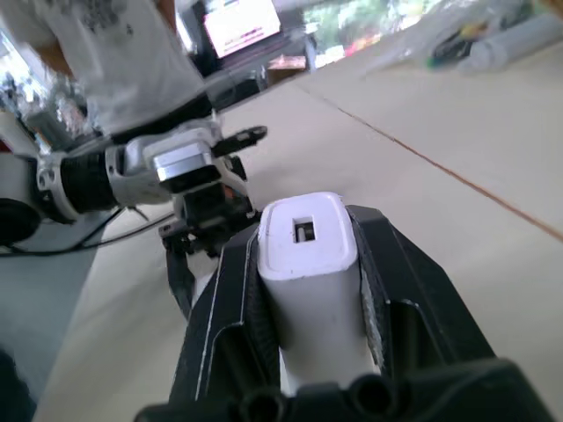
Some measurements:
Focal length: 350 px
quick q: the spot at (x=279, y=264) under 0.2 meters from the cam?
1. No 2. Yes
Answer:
2
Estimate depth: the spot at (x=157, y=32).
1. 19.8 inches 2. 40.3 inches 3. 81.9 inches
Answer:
2
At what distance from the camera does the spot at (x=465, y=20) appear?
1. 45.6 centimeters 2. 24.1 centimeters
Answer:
1
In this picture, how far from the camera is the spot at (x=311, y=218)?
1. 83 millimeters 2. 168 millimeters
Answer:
1
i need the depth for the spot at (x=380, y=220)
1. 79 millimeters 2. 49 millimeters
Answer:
1
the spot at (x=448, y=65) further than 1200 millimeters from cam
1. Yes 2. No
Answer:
2
